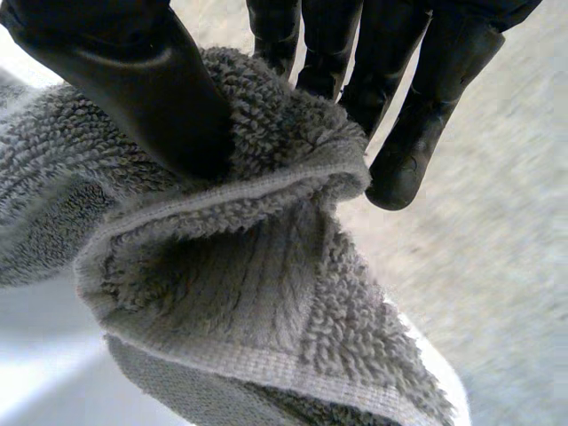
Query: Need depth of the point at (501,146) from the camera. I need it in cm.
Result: 56.7 centimeters
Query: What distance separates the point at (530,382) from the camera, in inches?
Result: 23.9 inches
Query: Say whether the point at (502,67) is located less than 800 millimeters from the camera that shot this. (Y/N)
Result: Y
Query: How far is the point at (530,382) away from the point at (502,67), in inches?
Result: 21.2 inches
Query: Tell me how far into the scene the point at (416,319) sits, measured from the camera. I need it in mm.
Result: 666 millimeters
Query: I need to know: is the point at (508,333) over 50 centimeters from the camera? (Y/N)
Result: Y
